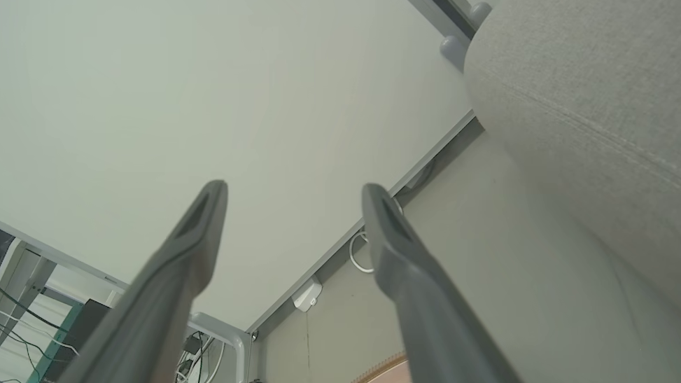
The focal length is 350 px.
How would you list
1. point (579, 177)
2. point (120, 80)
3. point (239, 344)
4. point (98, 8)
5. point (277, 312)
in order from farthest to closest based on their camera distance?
point (277, 312) → point (239, 344) → point (120, 80) → point (98, 8) → point (579, 177)

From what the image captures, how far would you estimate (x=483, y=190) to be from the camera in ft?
2.476

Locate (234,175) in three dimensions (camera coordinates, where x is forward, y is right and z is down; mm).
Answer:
(770, -245, -38)

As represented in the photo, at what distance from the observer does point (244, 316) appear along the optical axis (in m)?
1.012

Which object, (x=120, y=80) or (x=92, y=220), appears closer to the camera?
(x=120, y=80)

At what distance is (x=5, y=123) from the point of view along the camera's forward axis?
619 mm

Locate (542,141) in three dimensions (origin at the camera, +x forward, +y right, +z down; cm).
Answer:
(31.1, 17.2, -4.4)

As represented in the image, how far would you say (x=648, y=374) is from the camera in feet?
1.389

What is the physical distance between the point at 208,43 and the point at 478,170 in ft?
2.058

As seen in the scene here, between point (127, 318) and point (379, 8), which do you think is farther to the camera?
point (379, 8)

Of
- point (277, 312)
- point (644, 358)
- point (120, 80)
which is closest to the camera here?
point (644, 358)

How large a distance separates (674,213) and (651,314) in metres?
0.340

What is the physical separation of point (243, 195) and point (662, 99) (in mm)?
729

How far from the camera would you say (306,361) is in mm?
889

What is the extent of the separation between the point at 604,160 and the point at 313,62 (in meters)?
0.543

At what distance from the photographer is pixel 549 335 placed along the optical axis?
525 mm

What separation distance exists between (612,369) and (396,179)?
50.9 cm

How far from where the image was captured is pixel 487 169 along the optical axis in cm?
77.6

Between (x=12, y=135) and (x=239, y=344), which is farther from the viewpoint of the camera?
(x=239, y=344)

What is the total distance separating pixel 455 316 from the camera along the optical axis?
0.225ft

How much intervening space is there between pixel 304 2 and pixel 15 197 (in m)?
0.794

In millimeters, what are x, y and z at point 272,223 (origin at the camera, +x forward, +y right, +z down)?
(856, -172, 79)

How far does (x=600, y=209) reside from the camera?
0.920 ft
